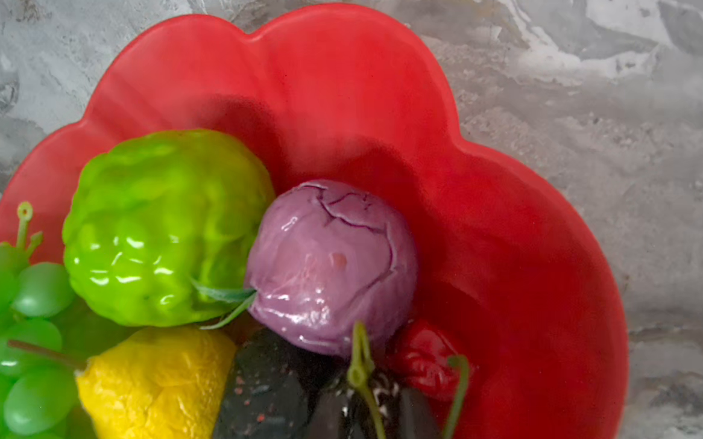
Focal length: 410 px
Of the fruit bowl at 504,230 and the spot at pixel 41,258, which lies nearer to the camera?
The fruit bowl at 504,230
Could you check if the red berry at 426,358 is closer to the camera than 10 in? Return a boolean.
True
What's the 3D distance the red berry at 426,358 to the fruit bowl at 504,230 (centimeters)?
4.4 cm
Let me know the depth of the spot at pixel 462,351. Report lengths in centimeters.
12.7 cm
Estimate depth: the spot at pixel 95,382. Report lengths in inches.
5.4 in
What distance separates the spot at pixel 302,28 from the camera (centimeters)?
13.7 cm
